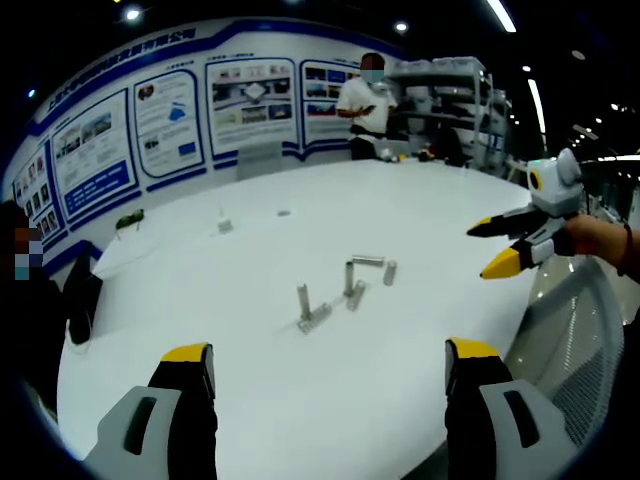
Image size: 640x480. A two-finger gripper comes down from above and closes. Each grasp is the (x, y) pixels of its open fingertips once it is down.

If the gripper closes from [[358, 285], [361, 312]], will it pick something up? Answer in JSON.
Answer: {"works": false, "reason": "finger_hits_object"}

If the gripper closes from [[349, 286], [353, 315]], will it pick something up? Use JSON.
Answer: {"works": false, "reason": "misses"}

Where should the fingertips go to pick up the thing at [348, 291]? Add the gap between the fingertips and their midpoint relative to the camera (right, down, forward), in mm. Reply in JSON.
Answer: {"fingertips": [[335, 282], [362, 278]], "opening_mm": 40, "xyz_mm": [34, 52, 304]}

